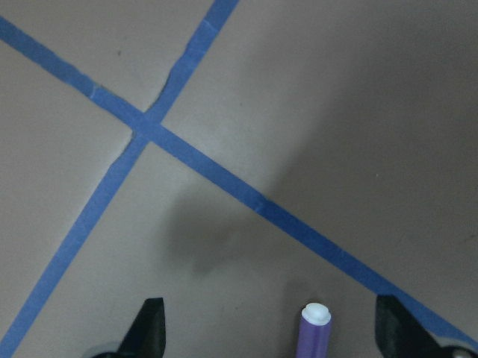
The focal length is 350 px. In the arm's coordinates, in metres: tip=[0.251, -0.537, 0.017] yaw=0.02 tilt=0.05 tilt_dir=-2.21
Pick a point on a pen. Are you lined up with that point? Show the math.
Pen: pixel (316, 320)
Spot straight below the gripper: (265, 277)
Gap right in the picture: about 0.026 m
Gap up in the picture: about -0.019 m
Picture right, in the arm's axes = (cos(yaw), sin(yaw)) = (cos(0.02), sin(0.02)) = (1.000, 0.020)
Picture up, in the arm's axes = (-sin(yaw), cos(yaw)) = (-0.020, 1.000)
Move = gap right * picture right + gap up * picture up = 0.026 * (1.000, 0.020) + (-0.019) * (-0.020, 1.000) = (0.026, -0.018) m
Target = tip + move = (0.251, -0.537) + (0.026, -0.018) = (0.277, -0.555) m
Distance to move = sqrt(0.026^2 + (-0.018)^2) = 0.032 m
Lined up (within 0.02 m)? 0.032 >= 0.02, so no
